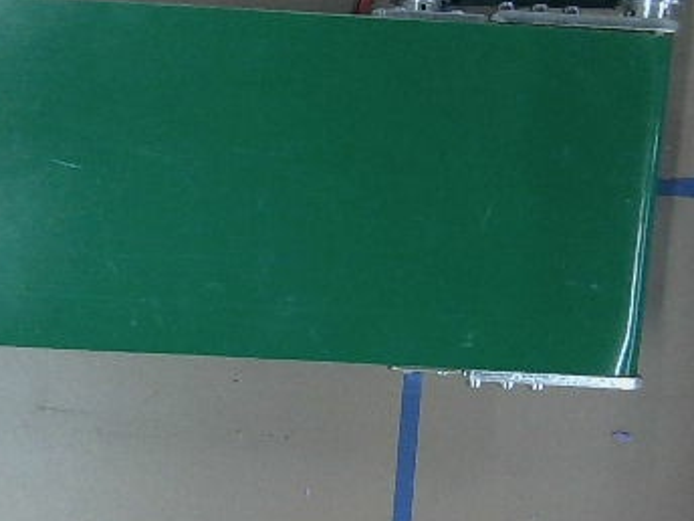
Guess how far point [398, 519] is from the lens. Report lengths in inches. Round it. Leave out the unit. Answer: 19
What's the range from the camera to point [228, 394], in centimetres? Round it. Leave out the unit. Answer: 48
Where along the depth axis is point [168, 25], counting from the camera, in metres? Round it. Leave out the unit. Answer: 0.39
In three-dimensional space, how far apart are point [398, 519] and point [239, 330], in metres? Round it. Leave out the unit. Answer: 0.16
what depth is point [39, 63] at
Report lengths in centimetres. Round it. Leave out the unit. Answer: 39
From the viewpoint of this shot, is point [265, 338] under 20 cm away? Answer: no
